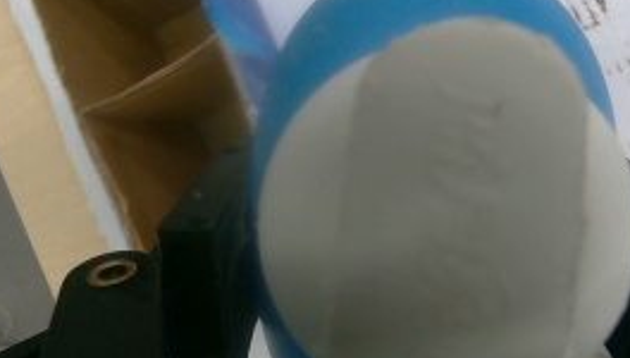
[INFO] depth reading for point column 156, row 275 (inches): 2.9
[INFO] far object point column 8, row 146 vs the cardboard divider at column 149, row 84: point column 8, row 146
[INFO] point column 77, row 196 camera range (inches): 20.4
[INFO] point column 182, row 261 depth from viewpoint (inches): 2.9
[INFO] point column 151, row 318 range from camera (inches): 2.6
